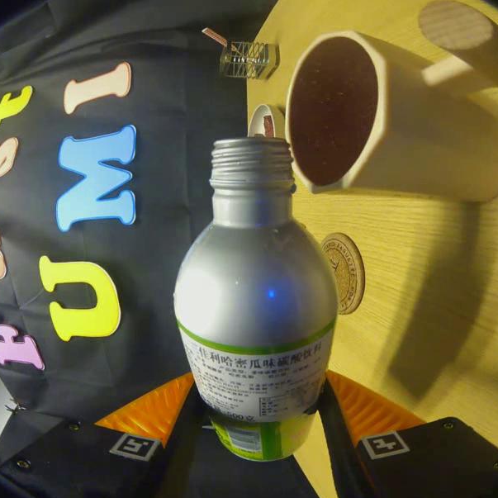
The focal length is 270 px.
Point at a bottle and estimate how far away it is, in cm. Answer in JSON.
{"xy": [255, 290], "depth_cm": 7.8}
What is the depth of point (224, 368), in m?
0.087
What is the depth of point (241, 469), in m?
0.667
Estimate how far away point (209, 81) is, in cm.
64.7
